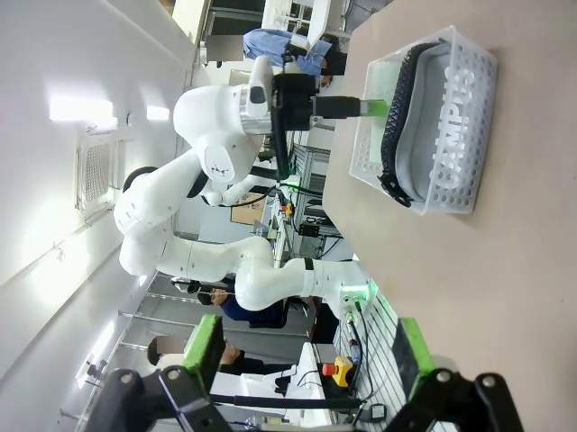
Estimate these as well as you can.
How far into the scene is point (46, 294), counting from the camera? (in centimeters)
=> 194.2 centimeters
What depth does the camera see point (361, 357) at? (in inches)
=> 34.7 inches
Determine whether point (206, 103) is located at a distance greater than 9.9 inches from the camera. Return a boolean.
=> true
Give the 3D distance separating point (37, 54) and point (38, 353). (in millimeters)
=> 2160 millimeters
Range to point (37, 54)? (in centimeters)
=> 146.0 centimeters
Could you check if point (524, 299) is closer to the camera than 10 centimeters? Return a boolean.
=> false
